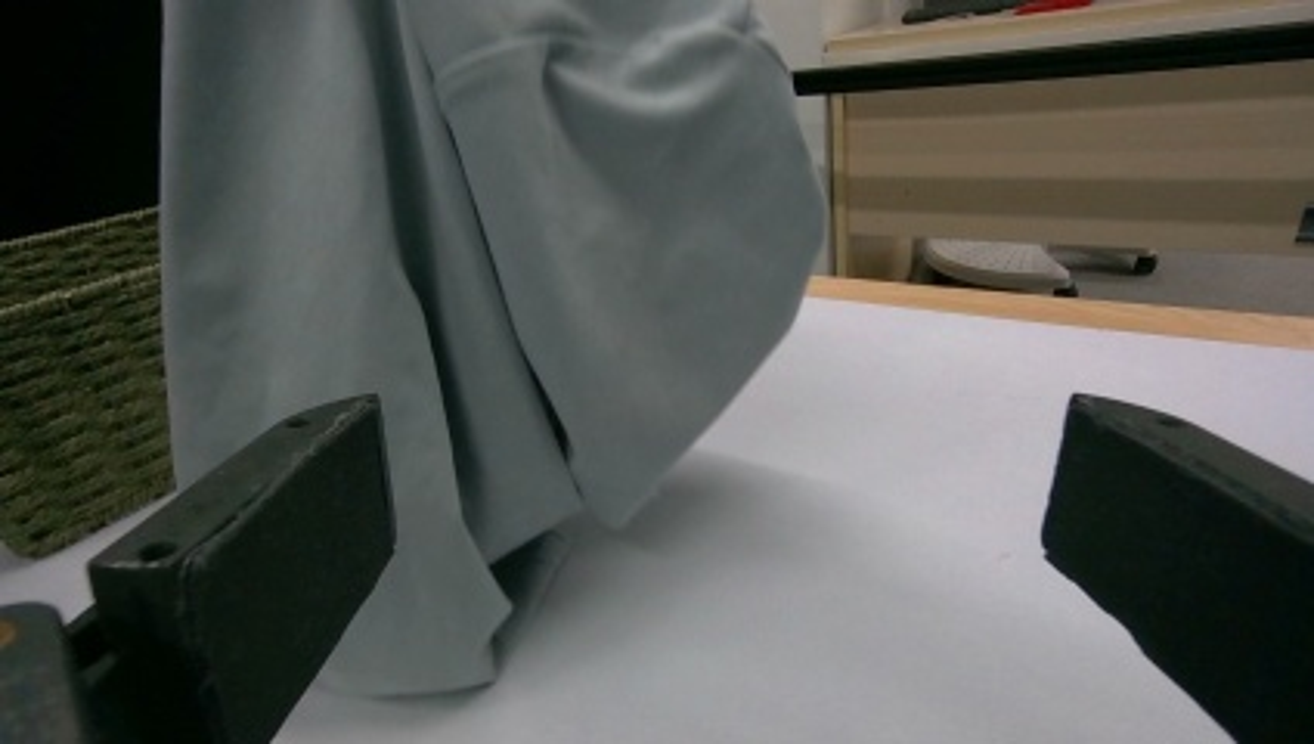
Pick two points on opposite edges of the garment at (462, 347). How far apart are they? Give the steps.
True span ~ 19.3 cm
Edges: (165, 347), (770, 347)
Span in pixels = 770 - 165 = 605 px
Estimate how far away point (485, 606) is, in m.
0.23
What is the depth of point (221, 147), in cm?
18.6
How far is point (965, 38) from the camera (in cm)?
128.4
